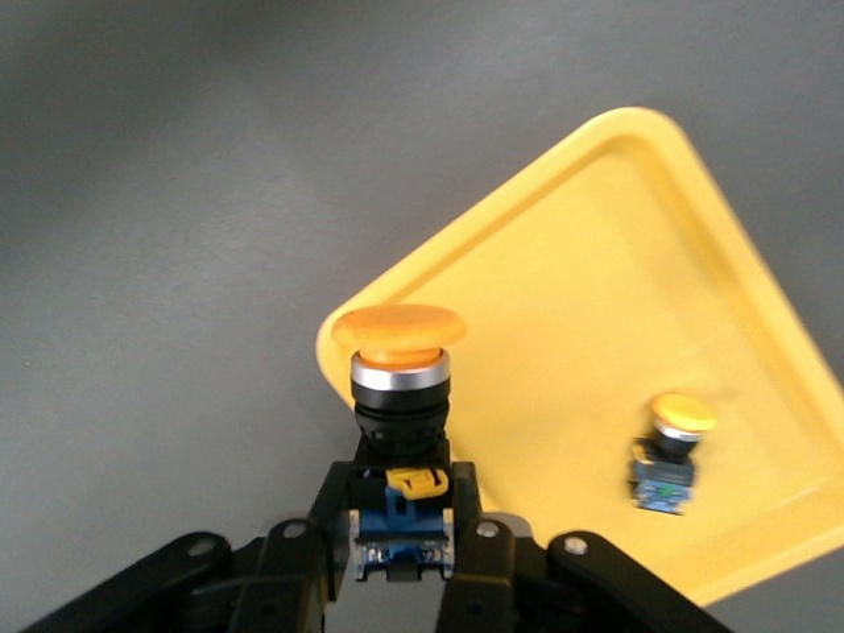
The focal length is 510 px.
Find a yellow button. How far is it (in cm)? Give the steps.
Position in the image: (400, 335)
Opposite edges: (332, 336), (463, 336)
Size in the image = 463 − 332 = 131 px
Actual size ≈ 3.8 cm
Distance = focal length × actual size ÷ size in the image = 510 × 3.8 ÷ 131 = 14.8 cm
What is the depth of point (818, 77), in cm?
29.4
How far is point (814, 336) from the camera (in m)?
0.34
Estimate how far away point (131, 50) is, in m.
0.34
